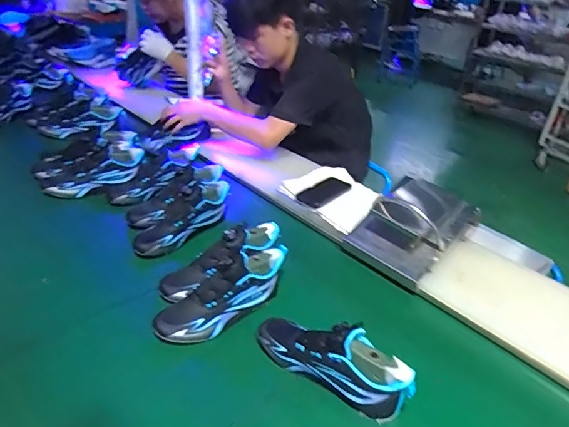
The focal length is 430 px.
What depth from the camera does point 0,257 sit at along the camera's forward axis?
41.91 inches

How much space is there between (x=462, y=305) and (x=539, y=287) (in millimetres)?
161

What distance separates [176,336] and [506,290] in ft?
2.275

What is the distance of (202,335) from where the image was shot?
80.7 cm

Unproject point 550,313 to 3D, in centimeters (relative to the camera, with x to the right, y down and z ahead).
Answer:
(54.9, 20.6, 89.4)

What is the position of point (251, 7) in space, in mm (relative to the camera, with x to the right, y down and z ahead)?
(-91, -573, 1207)

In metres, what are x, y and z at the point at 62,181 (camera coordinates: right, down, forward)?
(-0.651, -0.094, 1.269)

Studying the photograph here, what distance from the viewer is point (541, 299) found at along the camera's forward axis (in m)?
0.911

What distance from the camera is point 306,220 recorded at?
1.137 metres

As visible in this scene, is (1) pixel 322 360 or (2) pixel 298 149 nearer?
(1) pixel 322 360

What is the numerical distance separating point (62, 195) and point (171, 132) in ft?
1.328

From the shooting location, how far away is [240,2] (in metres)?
1.246

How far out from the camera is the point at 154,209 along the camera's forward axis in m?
1.119

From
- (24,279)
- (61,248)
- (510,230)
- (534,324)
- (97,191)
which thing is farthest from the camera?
(510,230)

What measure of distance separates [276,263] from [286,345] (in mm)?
191

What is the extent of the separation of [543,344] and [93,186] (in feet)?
3.964

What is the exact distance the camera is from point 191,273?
0.922 m

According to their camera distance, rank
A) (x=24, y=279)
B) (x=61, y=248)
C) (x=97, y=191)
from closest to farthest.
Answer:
(x=24, y=279) → (x=61, y=248) → (x=97, y=191)

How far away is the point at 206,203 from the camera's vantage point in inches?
42.38

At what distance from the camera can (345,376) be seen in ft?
2.238

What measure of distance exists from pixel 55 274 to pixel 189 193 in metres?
0.370

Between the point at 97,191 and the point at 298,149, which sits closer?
the point at 97,191

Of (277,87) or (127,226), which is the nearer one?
(127,226)
